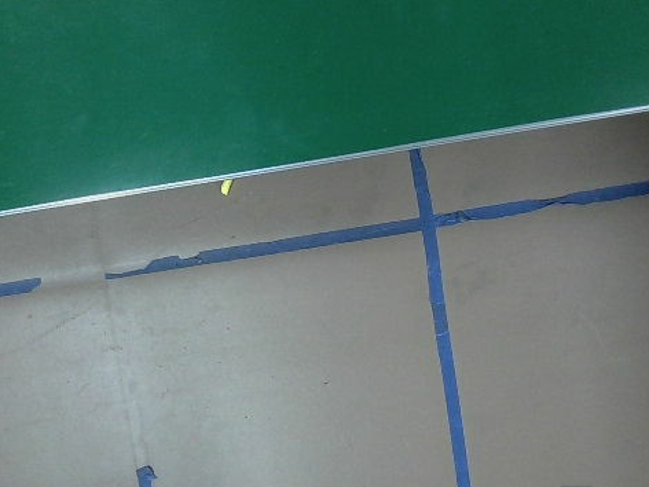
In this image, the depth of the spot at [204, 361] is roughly 0.49m.
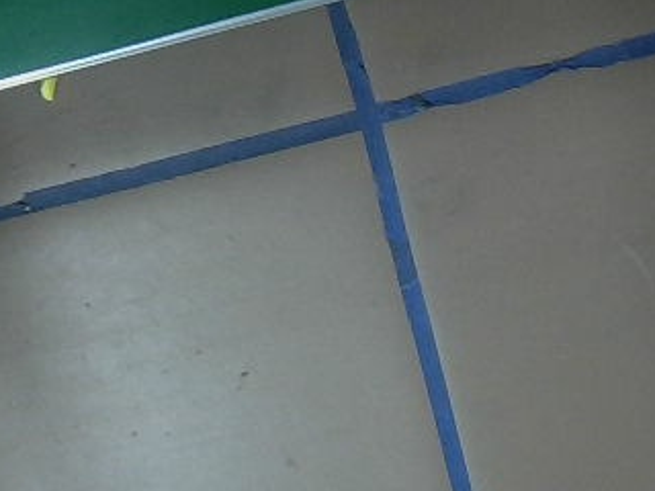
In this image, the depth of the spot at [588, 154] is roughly 0.45m.
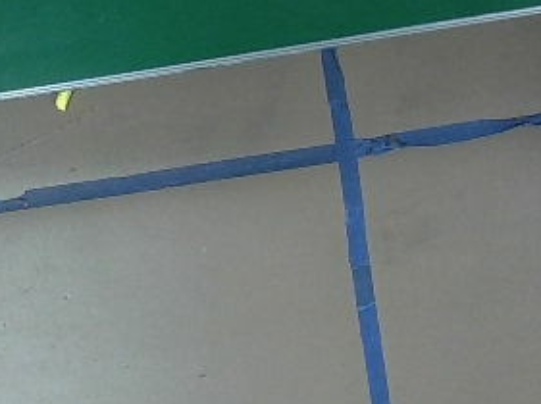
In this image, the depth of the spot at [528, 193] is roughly 0.49m.
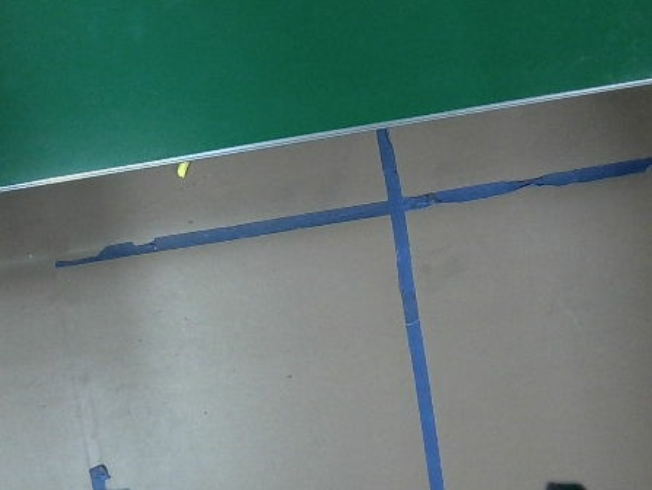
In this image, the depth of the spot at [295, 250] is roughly 0.48m.
